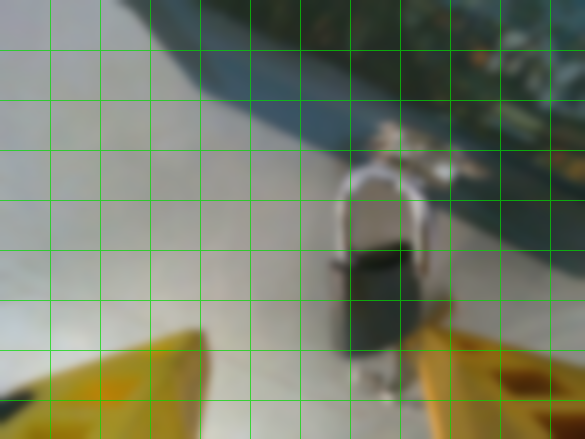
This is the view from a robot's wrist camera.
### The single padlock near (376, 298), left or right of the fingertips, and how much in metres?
0.018 m to the right.

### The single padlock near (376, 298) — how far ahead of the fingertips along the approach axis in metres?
Approx. 0.019 m.

